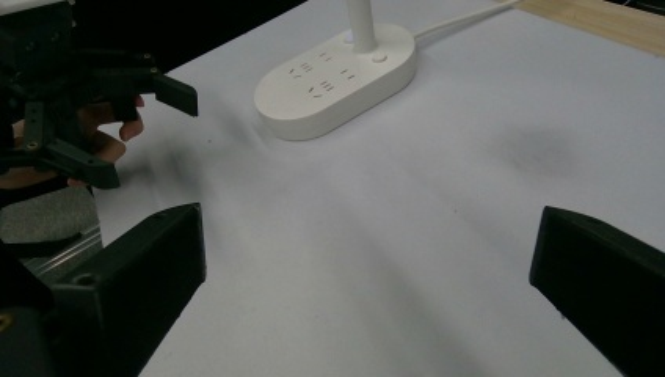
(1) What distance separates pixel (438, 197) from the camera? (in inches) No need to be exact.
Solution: About 11 in
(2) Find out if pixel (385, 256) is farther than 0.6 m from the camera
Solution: No
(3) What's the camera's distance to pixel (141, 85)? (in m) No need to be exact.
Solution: About 0.29 m
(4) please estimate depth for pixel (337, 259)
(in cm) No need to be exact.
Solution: About 26 cm
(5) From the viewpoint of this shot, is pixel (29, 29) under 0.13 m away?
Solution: No
